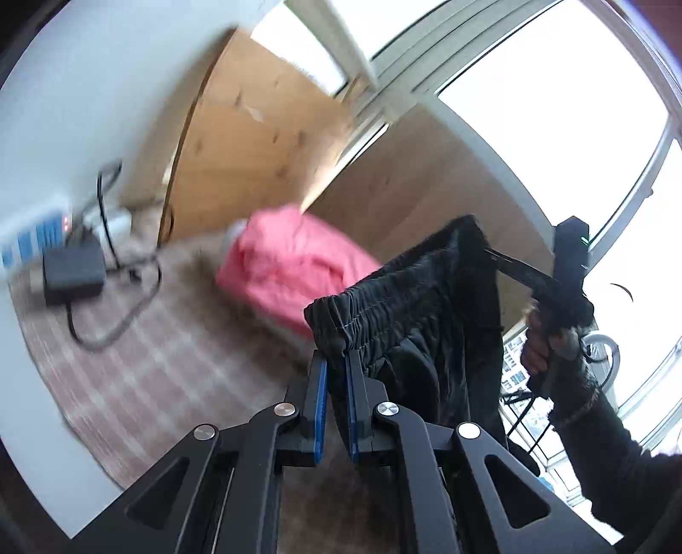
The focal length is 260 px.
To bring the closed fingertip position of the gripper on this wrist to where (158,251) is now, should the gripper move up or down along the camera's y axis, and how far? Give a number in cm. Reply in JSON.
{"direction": "up", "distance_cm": 7.9}

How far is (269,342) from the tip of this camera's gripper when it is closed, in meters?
0.187

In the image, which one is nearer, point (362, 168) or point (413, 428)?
point (413, 428)

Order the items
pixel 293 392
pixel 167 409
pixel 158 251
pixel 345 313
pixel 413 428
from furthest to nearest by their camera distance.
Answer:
pixel 158 251, pixel 167 409, pixel 345 313, pixel 293 392, pixel 413 428

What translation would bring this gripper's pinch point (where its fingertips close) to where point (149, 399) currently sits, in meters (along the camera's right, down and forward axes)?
(-0.153, 0.055, 0.027)

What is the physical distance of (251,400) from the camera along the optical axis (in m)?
0.227

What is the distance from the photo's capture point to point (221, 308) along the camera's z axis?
0.913ft

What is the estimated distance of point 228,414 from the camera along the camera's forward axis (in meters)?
0.202

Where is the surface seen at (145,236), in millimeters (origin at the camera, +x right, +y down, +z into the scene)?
(-235, -63, 252)

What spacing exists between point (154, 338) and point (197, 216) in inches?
6.98

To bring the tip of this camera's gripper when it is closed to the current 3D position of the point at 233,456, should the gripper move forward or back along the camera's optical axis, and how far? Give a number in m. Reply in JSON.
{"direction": "back", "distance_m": 0.071}

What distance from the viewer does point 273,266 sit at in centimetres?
26.0

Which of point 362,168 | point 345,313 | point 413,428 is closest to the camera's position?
point 413,428

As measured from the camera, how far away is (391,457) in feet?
0.202

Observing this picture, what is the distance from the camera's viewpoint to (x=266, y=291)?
0.840 feet

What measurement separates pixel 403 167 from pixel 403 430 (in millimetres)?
426

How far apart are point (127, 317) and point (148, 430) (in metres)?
0.107

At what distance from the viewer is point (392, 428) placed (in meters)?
0.067

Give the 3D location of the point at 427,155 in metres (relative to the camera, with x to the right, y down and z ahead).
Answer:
(0.152, -0.226, 0.386)

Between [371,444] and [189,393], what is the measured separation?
19.3 centimetres

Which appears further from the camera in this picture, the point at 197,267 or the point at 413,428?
the point at 197,267

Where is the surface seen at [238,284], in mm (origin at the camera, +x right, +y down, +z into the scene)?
(-103, -5, 256)

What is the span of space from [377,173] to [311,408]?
0.415 m

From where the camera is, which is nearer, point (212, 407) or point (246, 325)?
point (212, 407)

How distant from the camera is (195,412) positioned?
0.181m

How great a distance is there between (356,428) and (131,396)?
19.2cm

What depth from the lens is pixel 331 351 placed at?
11.1 cm
